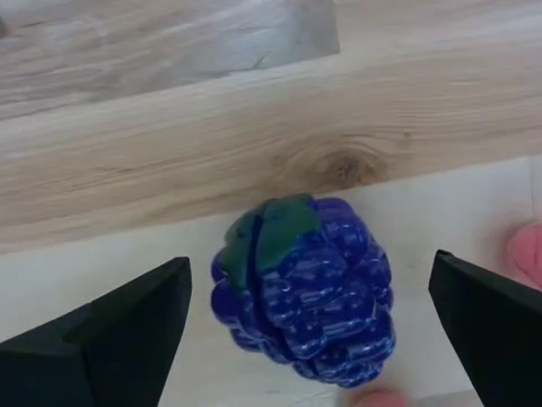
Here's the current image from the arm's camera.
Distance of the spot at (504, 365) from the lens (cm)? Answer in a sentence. Its depth is about 7.5 centimeters.
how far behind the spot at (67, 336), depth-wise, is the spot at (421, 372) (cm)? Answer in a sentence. It's 7.8 centimeters farther away.
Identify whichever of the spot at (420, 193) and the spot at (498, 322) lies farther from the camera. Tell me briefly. Farther: the spot at (420, 193)
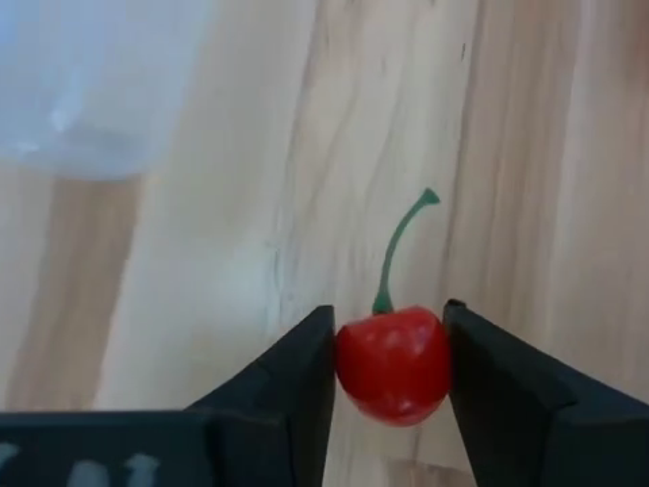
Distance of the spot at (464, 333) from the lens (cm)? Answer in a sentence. Its depth is about 8.7 centimeters.
